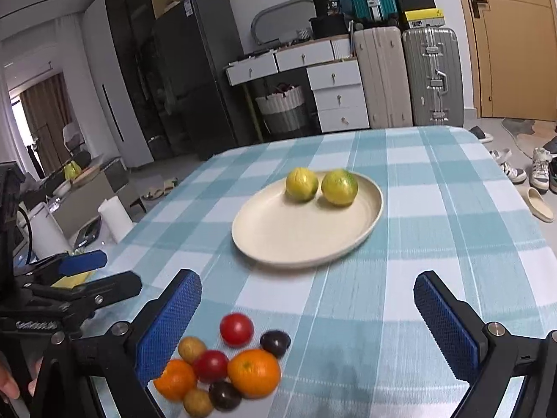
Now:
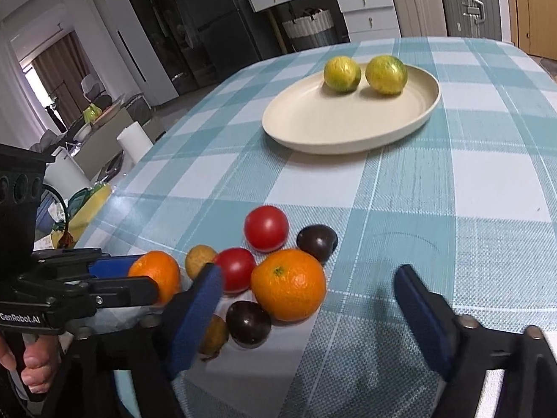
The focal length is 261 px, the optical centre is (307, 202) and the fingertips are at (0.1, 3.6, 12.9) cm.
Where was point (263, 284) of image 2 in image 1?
[236, 373]
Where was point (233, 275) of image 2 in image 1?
[213, 368]
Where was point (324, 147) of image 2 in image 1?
[282, 264]
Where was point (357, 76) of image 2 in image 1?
[314, 187]
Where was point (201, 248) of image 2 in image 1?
[188, 338]
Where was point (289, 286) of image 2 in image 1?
[254, 375]
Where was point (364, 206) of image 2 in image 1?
[311, 313]
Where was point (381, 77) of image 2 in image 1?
[334, 192]
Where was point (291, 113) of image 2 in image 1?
[256, 224]
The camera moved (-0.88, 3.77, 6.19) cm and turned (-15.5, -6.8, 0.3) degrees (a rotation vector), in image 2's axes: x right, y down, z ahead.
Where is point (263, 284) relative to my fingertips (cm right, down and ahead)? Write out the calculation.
Same point in image 1: (236, 373)
Lens distortion: too large to triangulate
Depth by eye ≈ 13.3 cm
Right of the camera ≈ -2.3 cm
Down from the camera ≈ 4.4 cm
Offset = (right, down, depth) - fingertips = (-2.3, 4.4, 13.3) - (0.1, 3.6, 12.9) = (-2.4, 0.8, 0.4) cm
If I closed now, would that point be between the fingertips? maybe
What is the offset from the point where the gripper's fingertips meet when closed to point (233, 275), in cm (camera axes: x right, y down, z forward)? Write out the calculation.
Same point in image 1: (213, 368)
Lens distortion: too large to triangulate
Depth by eye ≈ 15.4 cm
Right of the camera ≈ -4.6 cm
Down from the camera ≈ 4.6 cm
Offset = (right, down, depth) - fingertips = (-4.6, 4.6, 15.4) - (0.1, 3.6, 12.9) = (-4.7, 1.0, 2.5) cm
If I closed now, would that point be between the fingertips? no
